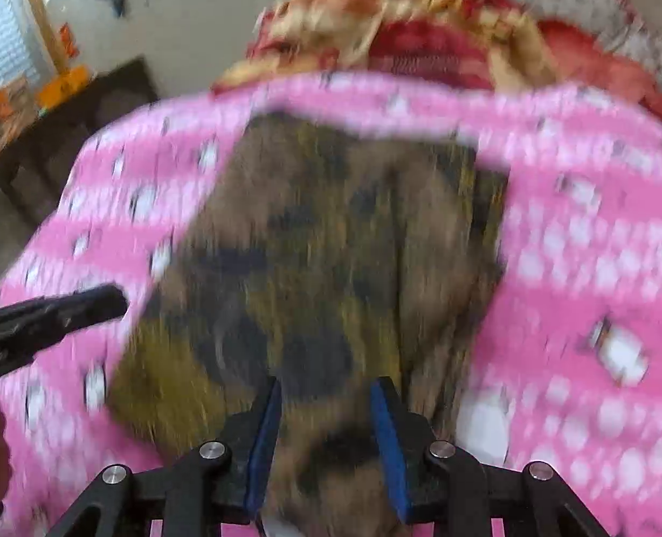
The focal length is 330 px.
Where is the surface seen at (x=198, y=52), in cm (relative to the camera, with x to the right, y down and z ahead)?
(-61.1, -105.1, 126.4)

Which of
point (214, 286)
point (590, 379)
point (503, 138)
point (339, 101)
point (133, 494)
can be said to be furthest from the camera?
point (339, 101)

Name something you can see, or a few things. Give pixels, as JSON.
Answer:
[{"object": "pink blanket", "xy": [615, 255]}]

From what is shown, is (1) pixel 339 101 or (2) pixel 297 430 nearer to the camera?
(2) pixel 297 430

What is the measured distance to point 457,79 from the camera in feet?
1.879

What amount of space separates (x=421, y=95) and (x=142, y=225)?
39.2cm

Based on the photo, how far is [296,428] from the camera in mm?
151

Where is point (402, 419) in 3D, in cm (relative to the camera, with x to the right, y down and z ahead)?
(2.0, 4.2, 8.6)

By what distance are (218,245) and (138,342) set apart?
3.65 inches

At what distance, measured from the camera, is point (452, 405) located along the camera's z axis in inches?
6.07

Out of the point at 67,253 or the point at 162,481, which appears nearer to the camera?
the point at 162,481

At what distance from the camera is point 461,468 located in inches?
2.44

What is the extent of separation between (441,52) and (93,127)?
1749 mm

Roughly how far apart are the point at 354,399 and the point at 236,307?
9.6cm

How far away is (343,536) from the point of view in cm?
12.0

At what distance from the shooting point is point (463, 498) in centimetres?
5.3

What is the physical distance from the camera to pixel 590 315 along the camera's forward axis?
0.556 ft

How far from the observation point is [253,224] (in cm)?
24.3
